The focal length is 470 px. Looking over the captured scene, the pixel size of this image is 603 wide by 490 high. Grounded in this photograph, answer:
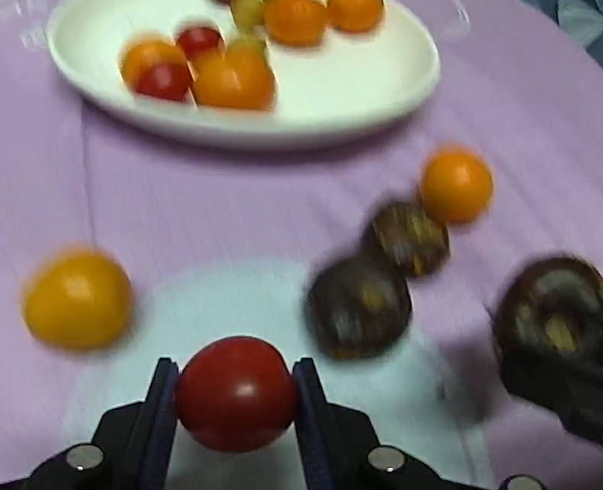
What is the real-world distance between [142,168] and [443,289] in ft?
0.514

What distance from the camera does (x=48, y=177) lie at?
20.6cm

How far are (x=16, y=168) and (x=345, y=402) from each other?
194 mm

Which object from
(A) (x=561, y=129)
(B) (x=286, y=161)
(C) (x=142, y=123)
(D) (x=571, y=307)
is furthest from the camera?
(A) (x=561, y=129)

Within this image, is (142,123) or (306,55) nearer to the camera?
(142,123)

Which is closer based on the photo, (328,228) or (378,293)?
(378,293)

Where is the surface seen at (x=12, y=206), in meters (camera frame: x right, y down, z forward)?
(-0.136, -0.019, 0.191)

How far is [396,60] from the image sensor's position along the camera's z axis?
0.310 m

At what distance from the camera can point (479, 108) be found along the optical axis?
308 mm

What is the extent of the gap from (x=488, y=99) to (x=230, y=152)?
0.203 metres

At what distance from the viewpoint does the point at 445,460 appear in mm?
161

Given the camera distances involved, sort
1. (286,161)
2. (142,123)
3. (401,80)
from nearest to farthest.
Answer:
(142,123) → (286,161) → (401,80)

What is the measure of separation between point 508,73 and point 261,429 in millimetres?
359

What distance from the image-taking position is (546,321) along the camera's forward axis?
11.7cm

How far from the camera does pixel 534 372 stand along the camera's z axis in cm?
11.3

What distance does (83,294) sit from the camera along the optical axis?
0.144 metres

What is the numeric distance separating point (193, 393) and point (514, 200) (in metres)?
0.225

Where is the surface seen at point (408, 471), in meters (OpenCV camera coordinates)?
(0.020, 0.040, 0.075)

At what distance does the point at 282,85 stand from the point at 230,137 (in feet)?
0.272

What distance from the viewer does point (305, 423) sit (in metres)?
0.100

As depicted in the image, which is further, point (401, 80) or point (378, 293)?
point (401, 80)

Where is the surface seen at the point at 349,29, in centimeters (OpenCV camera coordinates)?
(4.0, -16.3, 32.8)

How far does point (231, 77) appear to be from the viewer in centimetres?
21.7
